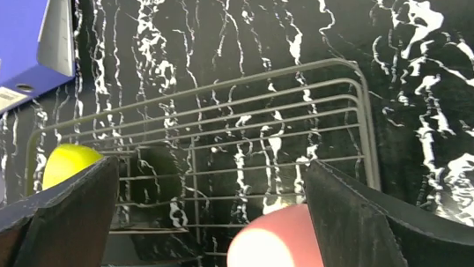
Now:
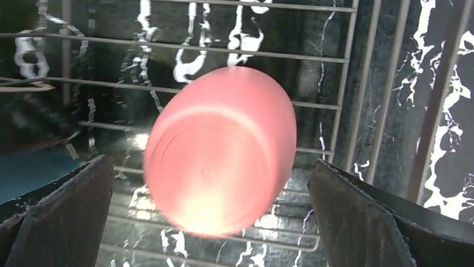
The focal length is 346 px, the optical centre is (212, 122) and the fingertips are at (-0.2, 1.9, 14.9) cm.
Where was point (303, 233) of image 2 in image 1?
out of view
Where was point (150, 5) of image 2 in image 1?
[243, 173]
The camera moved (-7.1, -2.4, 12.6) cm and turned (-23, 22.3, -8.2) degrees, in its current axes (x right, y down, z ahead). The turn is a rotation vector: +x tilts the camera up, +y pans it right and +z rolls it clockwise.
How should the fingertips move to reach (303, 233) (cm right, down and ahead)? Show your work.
In image 1: out of view, so can't triangulate
Depth by eye ≈ 26.4 cm
Right of the camera = (x - centre x) * depth / focal length = (303 - 212) * 26.4 / 346 = 6.9 cm
Down from the camera = (y - centre y) * depth / focal length = (233 - 122) * 26.4 / 346 = 8.5 cm
Offset = (right, down, depth) - fingertips = (6.9, 8.5, 26.4) - (-0.2, 1.9, 14.9) = (7.1, 6.6, 11.5) cm
Between the fingers? no
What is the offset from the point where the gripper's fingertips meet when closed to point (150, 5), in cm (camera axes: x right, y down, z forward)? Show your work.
In image 1: (243, 173)
Lens distortion: small
Corrected for the turn = (243, 173) rotated by (23, -22.3, 8.2) degrees = (105, 23)
Shift in x = 105 - 150 = -45 px
Pixels from centre = 105 - 212 = -107 px
Depth = (focal length * move right - pixels from centre * move ahead) / shift = (346 * (-7.1) - (-107) * 12.6) / (-45) = (-2456.6 - (-1348.2)) / (-45) = -1108.4 / (-45) = 24.6 cm
Right of the camera = (x - centre x) * depth / focal length = (150 - 212) * 24.6 / 346 = -4.4 cm
Down from the camera = (y - centre y) * depth / focal length = (5 - 122) * 24.6 / 346 = -8.3 cm
Offset = (right, down, depth) - fingertips = (-4.4, -8.3, 24.6) - (-0.2, 1.9, 14.9) = (-4.2, -10.2, 9.7) cm
Between the fingers? no
